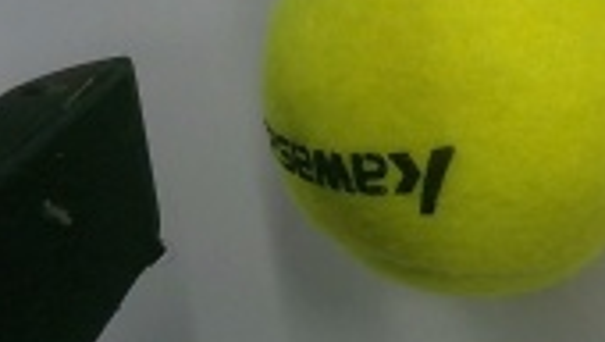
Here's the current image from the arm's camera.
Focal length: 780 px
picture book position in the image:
Not found.
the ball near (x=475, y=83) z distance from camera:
9.5 centimetres.
